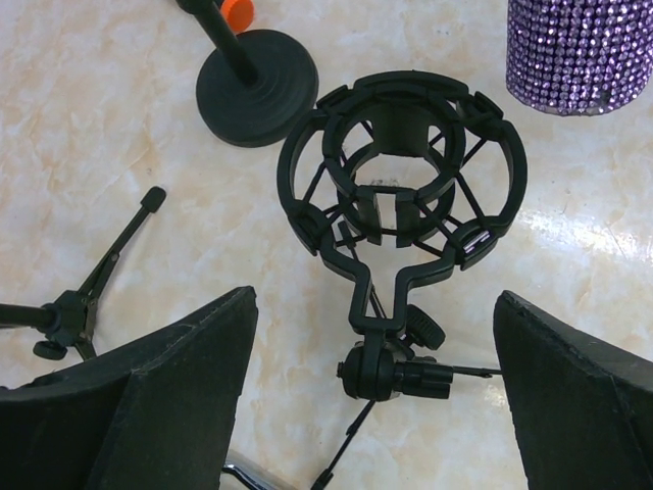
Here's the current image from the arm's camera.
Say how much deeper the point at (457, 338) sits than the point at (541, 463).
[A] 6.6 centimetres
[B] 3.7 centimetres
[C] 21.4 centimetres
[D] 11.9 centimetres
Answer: [C]
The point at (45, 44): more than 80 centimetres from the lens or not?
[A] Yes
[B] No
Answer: [B]
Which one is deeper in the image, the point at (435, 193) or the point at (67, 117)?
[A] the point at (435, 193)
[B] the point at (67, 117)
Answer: [B]
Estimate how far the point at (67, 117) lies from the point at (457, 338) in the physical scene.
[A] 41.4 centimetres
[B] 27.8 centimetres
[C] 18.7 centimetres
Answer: [A]
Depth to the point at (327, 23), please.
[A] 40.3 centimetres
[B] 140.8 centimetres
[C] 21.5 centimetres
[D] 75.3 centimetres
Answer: [A]
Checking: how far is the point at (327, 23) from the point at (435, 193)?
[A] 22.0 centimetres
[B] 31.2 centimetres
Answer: [B]
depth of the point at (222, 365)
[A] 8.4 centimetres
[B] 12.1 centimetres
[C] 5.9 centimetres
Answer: [B]
